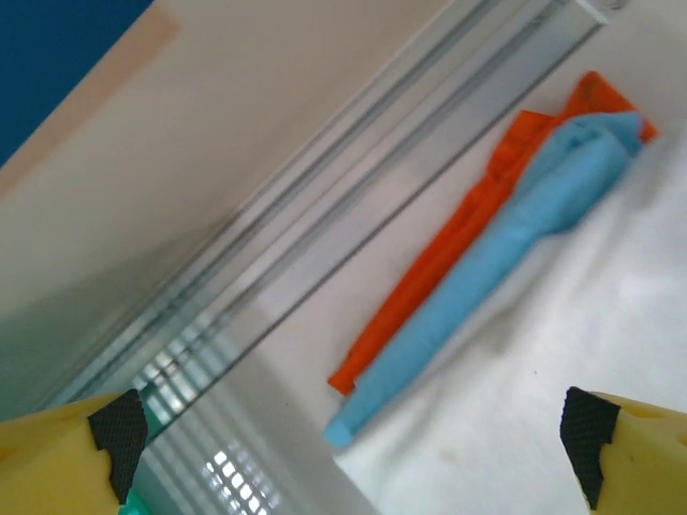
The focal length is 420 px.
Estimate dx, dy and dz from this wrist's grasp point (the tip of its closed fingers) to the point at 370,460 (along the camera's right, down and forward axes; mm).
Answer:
(10, 56, 93)

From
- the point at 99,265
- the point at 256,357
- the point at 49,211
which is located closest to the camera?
the point at 49,211

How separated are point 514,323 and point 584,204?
6.0 centimetres

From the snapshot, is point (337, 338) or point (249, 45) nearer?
point (249, 45)

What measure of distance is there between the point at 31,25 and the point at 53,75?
0.017 meters

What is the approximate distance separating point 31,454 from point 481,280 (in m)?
0.170

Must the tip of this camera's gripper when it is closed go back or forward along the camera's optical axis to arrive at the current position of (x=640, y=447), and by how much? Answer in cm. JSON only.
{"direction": "back", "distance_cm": 2.4}

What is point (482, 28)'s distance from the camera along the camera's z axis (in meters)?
0.254

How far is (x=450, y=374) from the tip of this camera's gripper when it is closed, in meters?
0.099

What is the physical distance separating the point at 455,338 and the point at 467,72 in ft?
0.536

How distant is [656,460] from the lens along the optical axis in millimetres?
66

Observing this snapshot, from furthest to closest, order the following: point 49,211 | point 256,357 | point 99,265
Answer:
point 256,357 → point 99,265 → point 49,211

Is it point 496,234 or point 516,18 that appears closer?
point 496,234

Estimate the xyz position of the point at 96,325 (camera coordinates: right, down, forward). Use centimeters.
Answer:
(-15.9, 4.4, 26.8)

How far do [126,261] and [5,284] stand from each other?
61mm

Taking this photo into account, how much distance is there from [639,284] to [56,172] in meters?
0.227

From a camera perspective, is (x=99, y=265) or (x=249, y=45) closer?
(x=249, y=45)

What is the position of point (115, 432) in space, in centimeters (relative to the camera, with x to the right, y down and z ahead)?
(-4.6, 3.5, 8.4)

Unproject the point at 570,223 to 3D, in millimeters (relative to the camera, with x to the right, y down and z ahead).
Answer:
(99, -14, 183)

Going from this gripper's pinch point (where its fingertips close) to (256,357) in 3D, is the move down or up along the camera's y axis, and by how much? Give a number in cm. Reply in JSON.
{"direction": "down", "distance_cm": 2.7}

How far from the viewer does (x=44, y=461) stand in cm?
6.6

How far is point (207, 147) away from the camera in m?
0.208

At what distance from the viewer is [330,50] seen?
21.6cm

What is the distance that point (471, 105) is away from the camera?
25.2cm

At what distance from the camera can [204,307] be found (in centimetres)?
27.2

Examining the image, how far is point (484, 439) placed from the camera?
0.587ft

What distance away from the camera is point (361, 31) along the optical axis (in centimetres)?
22.1
